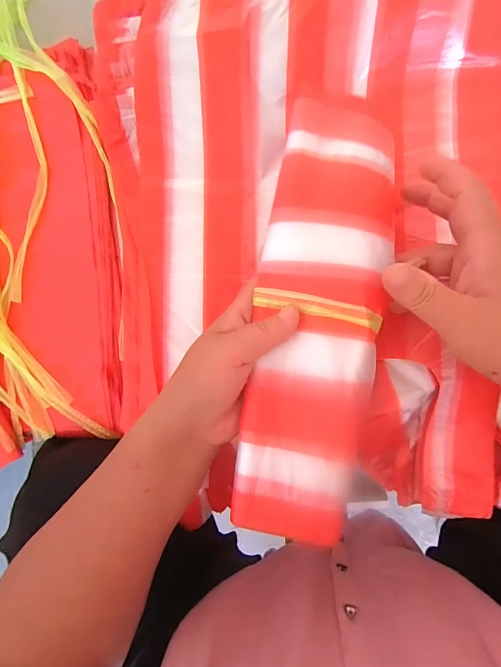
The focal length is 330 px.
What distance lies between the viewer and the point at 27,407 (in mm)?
381

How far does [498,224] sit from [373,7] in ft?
0.692

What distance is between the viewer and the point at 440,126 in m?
0.285

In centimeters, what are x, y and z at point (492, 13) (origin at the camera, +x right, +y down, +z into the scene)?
(19.0, -25.1, 26.2)

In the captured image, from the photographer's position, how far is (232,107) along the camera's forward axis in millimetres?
290

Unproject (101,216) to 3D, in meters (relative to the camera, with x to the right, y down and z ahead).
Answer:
(-0.175, -0.137, 0.392)

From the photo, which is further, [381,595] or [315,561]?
[315,561]

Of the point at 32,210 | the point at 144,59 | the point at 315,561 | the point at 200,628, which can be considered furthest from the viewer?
the point at 32,210

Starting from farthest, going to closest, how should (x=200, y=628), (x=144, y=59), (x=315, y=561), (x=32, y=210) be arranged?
(x=32, y=210), (x=315, y=561), (x=144, y=59), (x=200, y=628)

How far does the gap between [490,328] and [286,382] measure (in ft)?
0.403

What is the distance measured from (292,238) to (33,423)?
35.4 centimetres

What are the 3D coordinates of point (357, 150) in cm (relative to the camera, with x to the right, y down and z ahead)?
(7.5, -12.9, 23.5)

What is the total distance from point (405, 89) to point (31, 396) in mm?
486

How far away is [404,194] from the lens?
25.4cm

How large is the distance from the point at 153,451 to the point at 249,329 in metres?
0.109

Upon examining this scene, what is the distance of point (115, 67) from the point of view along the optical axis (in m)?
0.296

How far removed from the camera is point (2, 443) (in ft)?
1.227

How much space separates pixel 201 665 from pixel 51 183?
1.596ft

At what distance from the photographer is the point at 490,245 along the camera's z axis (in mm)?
186

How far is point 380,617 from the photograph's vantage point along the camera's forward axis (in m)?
0.260

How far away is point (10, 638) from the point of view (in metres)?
0.233

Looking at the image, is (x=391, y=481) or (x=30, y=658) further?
(x=391, y=481)
